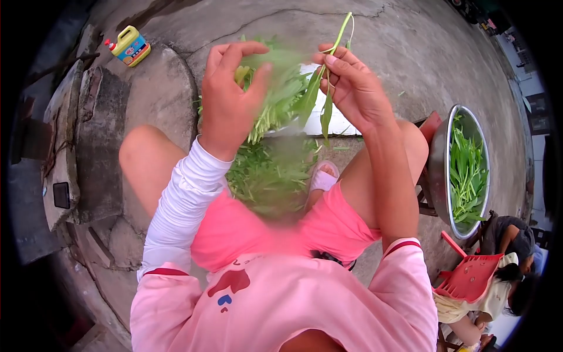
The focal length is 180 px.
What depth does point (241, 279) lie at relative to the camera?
0.228m

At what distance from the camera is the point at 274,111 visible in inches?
19.57

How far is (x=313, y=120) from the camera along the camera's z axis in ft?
2.017

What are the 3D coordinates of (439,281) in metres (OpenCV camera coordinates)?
(0.976, 0.650, 0.638)

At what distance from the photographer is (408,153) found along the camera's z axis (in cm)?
25.9

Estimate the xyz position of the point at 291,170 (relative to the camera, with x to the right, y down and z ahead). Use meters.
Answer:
(0.030, -0.021, 0.627)

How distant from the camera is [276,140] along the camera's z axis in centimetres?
63.0

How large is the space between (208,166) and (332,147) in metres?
0.539

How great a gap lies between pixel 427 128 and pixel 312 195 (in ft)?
1.499

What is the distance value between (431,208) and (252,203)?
65.4 cm

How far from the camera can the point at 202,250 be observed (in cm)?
33.5

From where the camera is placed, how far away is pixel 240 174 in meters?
0.612

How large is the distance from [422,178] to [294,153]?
17.61 inches

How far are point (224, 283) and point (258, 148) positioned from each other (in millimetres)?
473

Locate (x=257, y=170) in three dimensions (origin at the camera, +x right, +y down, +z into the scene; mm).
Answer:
(-87, -21, 613)

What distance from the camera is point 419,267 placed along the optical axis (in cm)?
18.4

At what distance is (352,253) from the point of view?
369 mm
